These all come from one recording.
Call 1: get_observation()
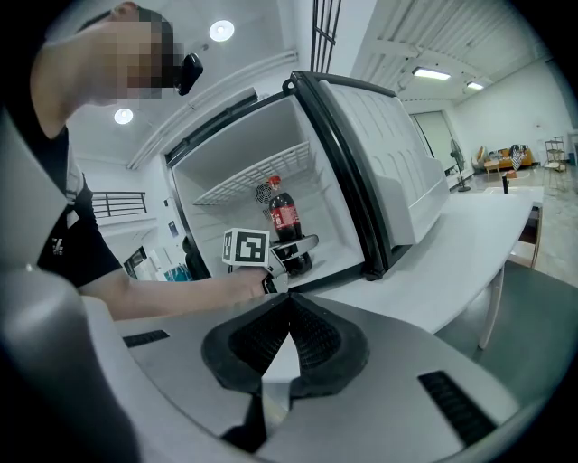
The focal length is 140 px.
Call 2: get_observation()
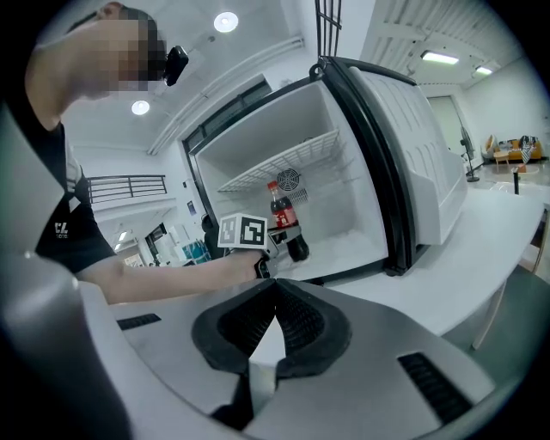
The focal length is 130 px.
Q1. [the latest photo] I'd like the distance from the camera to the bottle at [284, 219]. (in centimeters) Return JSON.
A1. {"estimate_cm": 35.3}

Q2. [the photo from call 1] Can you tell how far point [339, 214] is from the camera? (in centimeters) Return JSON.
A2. {"estimate_cm": 33.7}

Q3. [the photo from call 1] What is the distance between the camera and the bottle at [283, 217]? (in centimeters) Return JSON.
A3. {"estimate_cm": 30.5}

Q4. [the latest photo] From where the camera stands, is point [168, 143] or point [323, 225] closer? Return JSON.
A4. {"estimate": "point [323, 225]"}

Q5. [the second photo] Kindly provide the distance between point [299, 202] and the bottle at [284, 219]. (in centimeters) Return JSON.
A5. {"estimate_cm": 15.3}

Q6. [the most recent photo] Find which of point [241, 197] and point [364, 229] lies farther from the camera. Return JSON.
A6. {"estimate": "point [241, 197]"}

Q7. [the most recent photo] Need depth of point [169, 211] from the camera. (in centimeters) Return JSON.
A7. {"estimate_cm": 429.7}

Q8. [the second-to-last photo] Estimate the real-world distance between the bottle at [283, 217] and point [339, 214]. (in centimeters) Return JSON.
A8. {"estimate_cm": 14.4}

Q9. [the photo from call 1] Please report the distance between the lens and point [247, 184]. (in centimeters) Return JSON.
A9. {"estimate_cm": 40.0}

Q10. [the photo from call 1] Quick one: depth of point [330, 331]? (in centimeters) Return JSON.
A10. {"estimate_cm": 6.1}

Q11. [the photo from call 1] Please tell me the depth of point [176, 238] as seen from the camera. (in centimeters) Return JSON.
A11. {"estimate_cm": 344.2}

